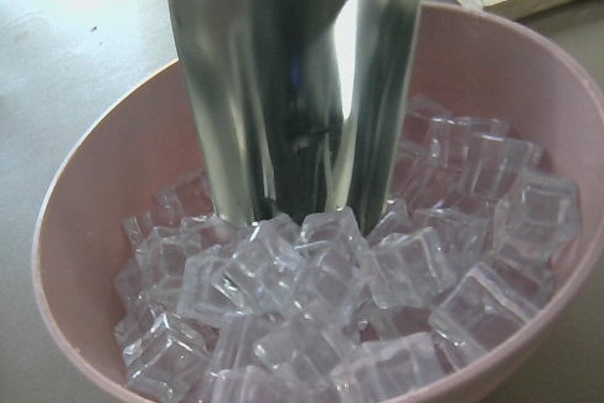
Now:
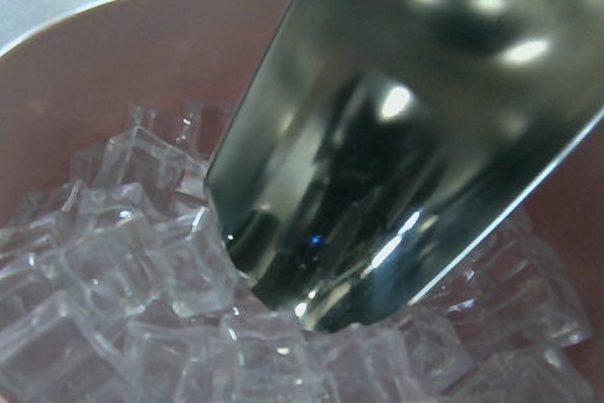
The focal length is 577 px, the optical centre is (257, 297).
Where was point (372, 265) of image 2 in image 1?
moved
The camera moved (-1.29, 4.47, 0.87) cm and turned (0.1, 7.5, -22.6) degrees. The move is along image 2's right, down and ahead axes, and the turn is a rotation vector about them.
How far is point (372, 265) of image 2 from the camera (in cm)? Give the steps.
Match in image 1: it moved, so can't triangulate
Depth by eye ≈ 16.2 cm
